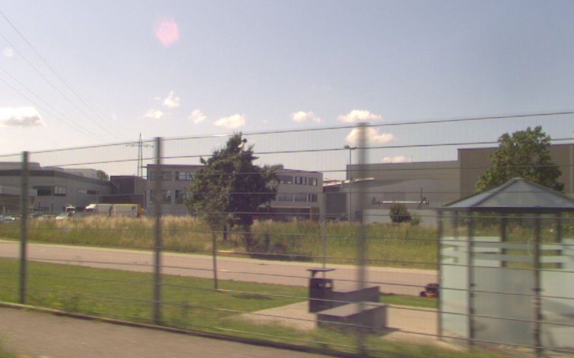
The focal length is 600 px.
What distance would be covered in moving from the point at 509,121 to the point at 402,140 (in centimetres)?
90

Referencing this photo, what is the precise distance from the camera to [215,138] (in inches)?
253

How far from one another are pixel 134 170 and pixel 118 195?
388 millimetres

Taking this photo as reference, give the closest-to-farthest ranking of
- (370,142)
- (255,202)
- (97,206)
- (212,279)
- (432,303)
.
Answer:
(370,142) → (97,206) → (432,303) → (212,279) → (255,202)

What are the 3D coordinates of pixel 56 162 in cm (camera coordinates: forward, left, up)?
(773, 303, 22)

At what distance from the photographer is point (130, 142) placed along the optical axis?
7.20 metres

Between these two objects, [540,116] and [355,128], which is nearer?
[540,116]

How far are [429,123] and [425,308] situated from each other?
35.3 feet

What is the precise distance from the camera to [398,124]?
5.54 meters

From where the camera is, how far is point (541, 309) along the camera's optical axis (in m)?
9.76

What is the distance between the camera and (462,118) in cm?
522

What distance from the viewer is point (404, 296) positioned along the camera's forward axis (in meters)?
17.2

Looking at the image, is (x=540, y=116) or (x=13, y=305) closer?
(x=540, y=116)

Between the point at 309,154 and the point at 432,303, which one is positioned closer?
the point at 309,154

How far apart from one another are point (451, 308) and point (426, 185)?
637cm

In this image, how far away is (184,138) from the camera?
674 centimetres

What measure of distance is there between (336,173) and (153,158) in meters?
2.39

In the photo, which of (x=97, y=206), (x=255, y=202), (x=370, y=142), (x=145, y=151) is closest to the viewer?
(x=370, y=142)

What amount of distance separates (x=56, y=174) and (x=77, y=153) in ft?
1.48

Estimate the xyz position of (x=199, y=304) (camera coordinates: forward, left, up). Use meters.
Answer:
(14.54, 2.17, -2.95)

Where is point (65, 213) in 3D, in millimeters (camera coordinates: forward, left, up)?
(7620, 2877, -433)

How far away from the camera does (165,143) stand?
6.93m

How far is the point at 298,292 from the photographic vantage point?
1783cm
